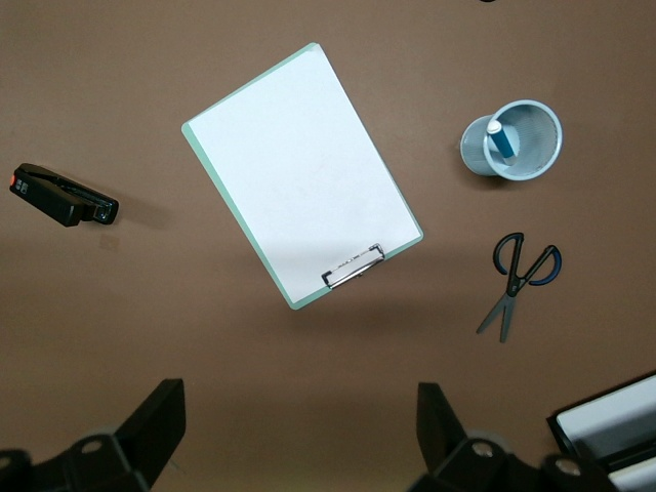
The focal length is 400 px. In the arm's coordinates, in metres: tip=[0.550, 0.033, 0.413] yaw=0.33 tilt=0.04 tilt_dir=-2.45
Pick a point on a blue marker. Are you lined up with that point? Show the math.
Blue marker: pixel (497, 139)
Where the gripper would land: (330, 251)
Offset right in the image ~ 0.199 m
Offset up in the image ~ 0.142 m
Image right, in the arm's axes = (cos(yaw), sin(yaw)) = (cos(0.33), sin(0.33)) = (0.946, 0.324)
Image up, in the arm's axes = (-sin(yaw), cos(yaw)) = (-0.324, 0.946)
Move = offset right * image right + offset up * image up = 0.199 * (0.946, 0.324) + 0.142 * (-0.324, 0.946) = (0.142, 0.199) m
New position = tip + move = (0.550, 0.033) + (0.142, 0.199) = (0.692, 0.232) m
Length of the move = sqrt(0.142**2 + 0.199**2) = 0.244 m
Lined up (within 0.02 m)? 0.244 >= 0.02, so no
